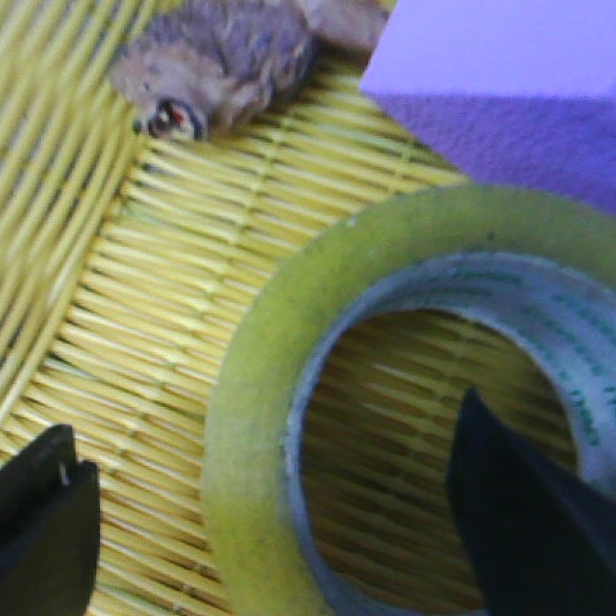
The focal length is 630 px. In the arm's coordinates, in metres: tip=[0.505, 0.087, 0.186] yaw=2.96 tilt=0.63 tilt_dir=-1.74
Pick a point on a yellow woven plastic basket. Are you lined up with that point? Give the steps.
Yellow woven plastic basket: pixel (57, 266)
Where the gripper would land if lowered straight down: (272, 466)
Offset right in the picture ≈ -0.059 m
Offset up in the picture ≈ 0.054 m
Picture right, in the arm's axes = (cos(yaw), sin(yaw)) = (cos(2.96), sin(2.96)) = (-0.984, 0.181)
Picture up, in the arm's axes = (-sin(yaw), cos(yaw)) = (-0.181, -0.984)
Move = offset right × picture right + offset up × picture up = -0.059 × (-0.984, 0.181) + 0.054 × (-0.181, -0.984) = (0.048, -0.064) m
New position = tip + move = (0.505, 0.087) + (0.048, -0.064) = (0.553, 0.023) m
Length of the move = √(0.048² + (-0.064)²) = 0.080 m
Lined up (within 0.02 m)? 0.080 ≥ 0.02, so no
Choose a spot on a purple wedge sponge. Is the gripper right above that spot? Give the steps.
Purple wedge sponge: pixel (544, 95)
Where the gripper would land if lowered straight down: (272, 466)
Offset right in the picture ≈ 0.048 m
Offset up in the picture ≈ 0.063 m
Picture right, in the arm's axes = (cos(yaw), sin(yaw)) = (cos(2.96), sin(2.96)) = (-0.984, 0.181)
Picture up, in the arm's axes = (-sin(yaw), cos(yaw)) = (-0.181, -0.984)
Move = offset right × picture right + offset up × picture up = 0.048 × (-0.984, 0.181) + 0.063 × (-0.181, -0.984) = (-0.059, -0.053) m
New position = tip + move = (0.505, 0.087) + (-0.059, -0.053) = (0.446, 0.034) m
Length of the move = √((-0.059)² + (-0.053)²) = 0.079 m
Lined up (within 0.02 m)? 0.079 ≥ 0.02, so no
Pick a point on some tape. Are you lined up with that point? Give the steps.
Tape: pixel (535, 266)
Where the gripper would land if lowered straight down: (272, 466)
Offset right in the picture ≈ 0.052 m
Offset up in the picture ≈ 0.038 m
Picture right, in the arm's axes = (cos(yaw), sin(yaw)) = (cos(2.96), sin(2.96)) = (-0.984, 0.181)
Picture up, in the arm's axes = (-sin(yaw), cos(yaw)) = (-0.181, -0.984)
Move = offset right × picture right + offset up × picture up = 0.052 × (-0.984, 0.181) + 0.038 × (-0.181, -0.984) = (-0.058, -0.028) m
New position = tip + move = (0.505, 0.087) + (-0.058, -0.028) = (0.447, 0.059) m
Length of the move = √((-0.058)² + (-0.028)²) = 0.064 m
Lined up (within 0.02 m)? 0.064 ≥ 0.02, so no
